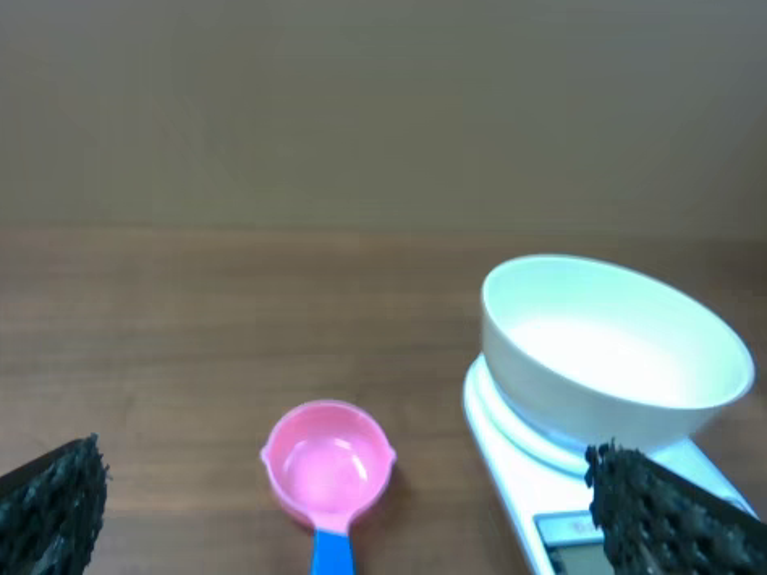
Query: Should you shift left or right to be lined up with the white bowl located at (615,358)?
Result: Right.
Query: Would the white bowl located at (615,358) remain out ahead of the end effector after it moves 10 cm forward? Reply YES or NO.
Result: YES.
Query: Would the hand remain short of the scale located at (538,468) following a 10 cm forward move along its axis? Reply YES or NO.
Result: YES.
Query: How far is it from the fingertips to the pink scoop located at (329,454)? Roughly is fine.
Result: 26 cm.
